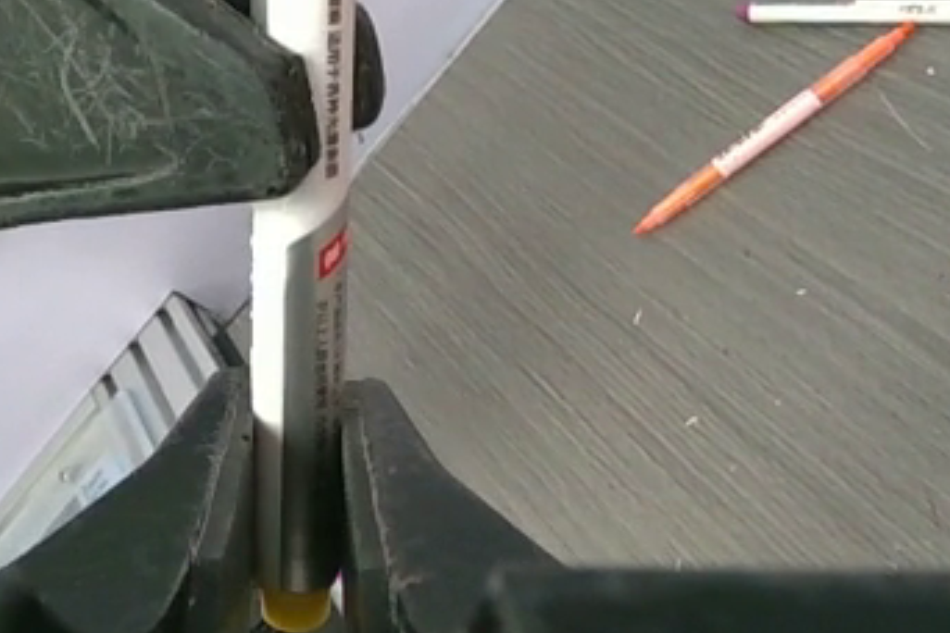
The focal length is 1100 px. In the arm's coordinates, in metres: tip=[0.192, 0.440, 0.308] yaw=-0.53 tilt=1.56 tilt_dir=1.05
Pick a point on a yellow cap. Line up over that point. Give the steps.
Yellow cap: at (295, 614)
Where the gripper would land: (299, 398)
Gap right in the image ≈ 0.003 m
Gap up in the image ≈ -0.032 m
Image right, in the arm's axes = (cos(yaw), sin(yaw)) = (cos(-0.53), sin(-0.53)) = (0.863, -0.506)
Image up, in the arm's axes = (-sin(yaw), cos(yaw)) = (0.506, 0.863)
Move = gap right * image right + gap up * image up = 0.003 * (0.863, -0.506) + (-0.032) * (0.506, 0.863) = (-0.014, -0.029) m
Target = tip + move = (0.192, 0.440) + (-0.014, -0.029) = (0.178, 0.411) m
Length of the move = sqrt((-0.014)^2 + (-0.029)^2) = 0.032 m
Lined up already (within 0.02 m)? 0.032 >= 0.02, so no
